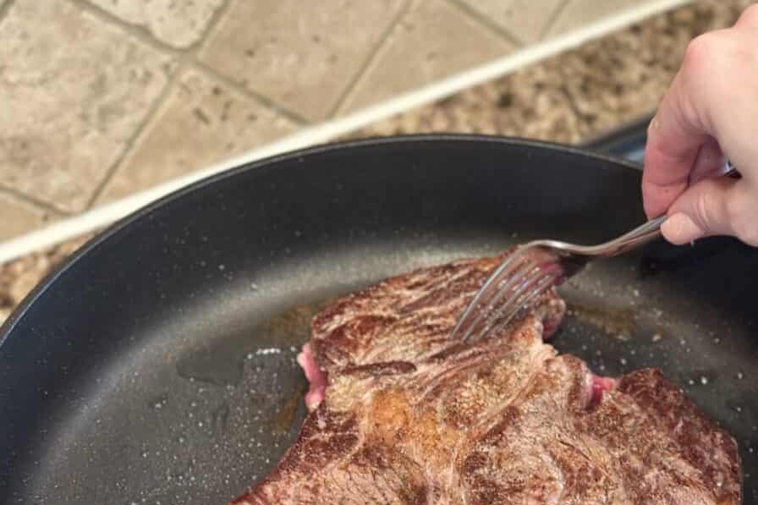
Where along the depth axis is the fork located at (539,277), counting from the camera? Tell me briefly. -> Roughly 64.8 centimeters.
